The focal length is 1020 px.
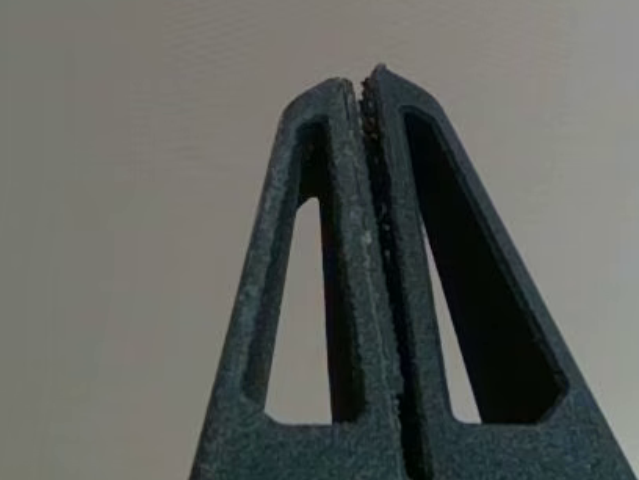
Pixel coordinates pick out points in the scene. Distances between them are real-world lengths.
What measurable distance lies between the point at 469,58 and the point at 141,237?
0.724ft

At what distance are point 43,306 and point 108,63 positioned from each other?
0.628 feet

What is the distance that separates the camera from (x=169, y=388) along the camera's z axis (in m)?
0.693

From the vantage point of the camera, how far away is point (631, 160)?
0.567 m

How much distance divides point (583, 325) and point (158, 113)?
29.8 cm

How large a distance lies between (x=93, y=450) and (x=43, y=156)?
0.264 metres

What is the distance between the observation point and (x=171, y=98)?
54.1 centimetres

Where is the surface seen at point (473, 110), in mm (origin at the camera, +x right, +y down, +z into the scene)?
(81, -69, 544)

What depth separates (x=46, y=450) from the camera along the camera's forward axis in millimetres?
742

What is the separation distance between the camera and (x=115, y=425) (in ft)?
2.369

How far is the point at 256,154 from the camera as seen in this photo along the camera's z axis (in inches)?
22.22

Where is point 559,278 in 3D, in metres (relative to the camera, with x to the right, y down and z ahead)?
(0.143, 0.022, 0.625)

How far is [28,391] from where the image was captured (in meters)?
0.699

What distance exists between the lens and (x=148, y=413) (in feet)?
2.334

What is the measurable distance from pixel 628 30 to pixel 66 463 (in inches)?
19.43

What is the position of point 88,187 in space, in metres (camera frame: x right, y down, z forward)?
(-0.134, -0.031, 0.581)

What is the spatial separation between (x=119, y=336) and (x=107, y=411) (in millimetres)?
77

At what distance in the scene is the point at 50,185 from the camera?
58.2 cm
